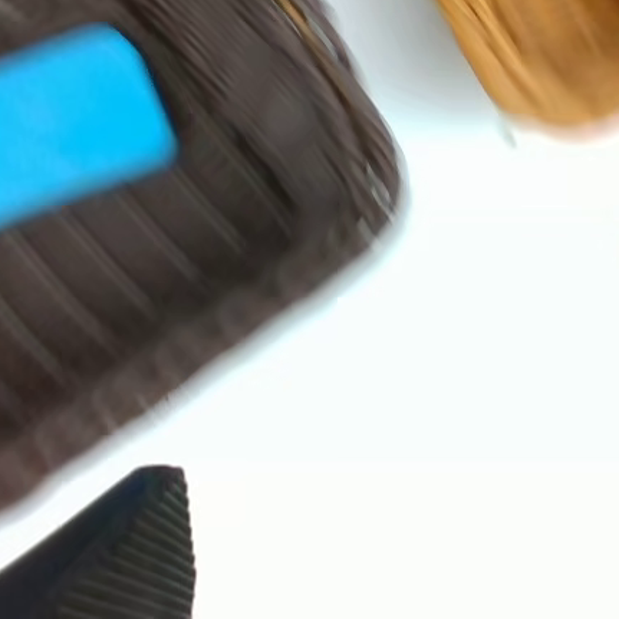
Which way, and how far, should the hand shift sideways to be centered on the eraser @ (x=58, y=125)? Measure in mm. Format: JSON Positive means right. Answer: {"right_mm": -130}
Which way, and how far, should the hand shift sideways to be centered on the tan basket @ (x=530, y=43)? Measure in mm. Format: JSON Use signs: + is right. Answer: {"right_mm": 34}
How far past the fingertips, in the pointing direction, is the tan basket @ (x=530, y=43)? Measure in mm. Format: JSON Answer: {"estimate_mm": 243}
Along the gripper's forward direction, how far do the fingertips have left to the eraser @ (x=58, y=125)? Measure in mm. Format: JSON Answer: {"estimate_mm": 191}
